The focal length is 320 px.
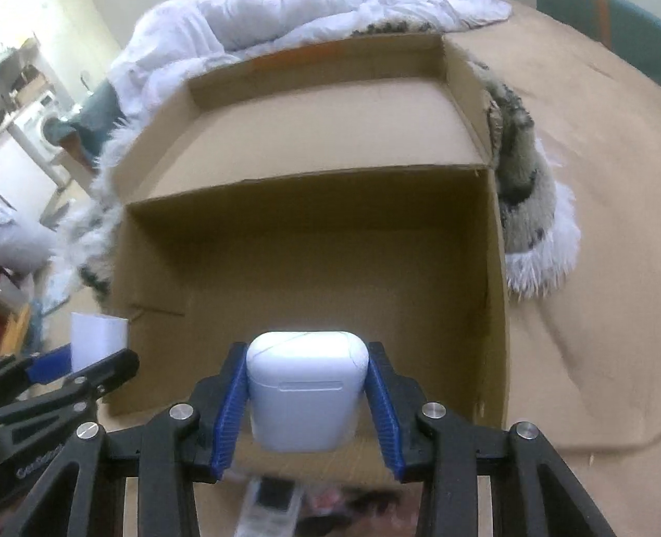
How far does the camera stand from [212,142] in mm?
257

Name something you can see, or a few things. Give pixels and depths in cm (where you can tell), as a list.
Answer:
- remote [264,523]: 20.0 cm
- tan bedspread [624,273]
- white earbud case [308,387]: 10.4 cm

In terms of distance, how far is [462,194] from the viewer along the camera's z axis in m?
0.213

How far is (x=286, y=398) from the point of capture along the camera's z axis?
0.344 ft

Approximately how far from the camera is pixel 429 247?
0.886ft

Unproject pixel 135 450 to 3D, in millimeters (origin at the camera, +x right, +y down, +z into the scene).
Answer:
(-49, 47, 61)

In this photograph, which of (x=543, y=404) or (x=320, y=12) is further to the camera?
(x=320, y=12)

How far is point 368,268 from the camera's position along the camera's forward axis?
279 mm

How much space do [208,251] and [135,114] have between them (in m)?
0.356

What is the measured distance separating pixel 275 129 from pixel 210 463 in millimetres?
241

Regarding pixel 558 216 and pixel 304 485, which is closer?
pixel 304 485

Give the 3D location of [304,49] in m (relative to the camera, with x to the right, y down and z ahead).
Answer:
(-0.023, -0.227, 0.277)

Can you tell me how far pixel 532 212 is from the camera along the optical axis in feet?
0.847

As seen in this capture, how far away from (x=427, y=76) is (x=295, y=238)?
213 mm

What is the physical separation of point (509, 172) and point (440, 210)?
12.7cm

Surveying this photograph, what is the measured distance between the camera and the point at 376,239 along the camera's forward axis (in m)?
0.283

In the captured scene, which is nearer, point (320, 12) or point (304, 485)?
point (304, 485)

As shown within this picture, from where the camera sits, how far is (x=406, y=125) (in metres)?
0.209
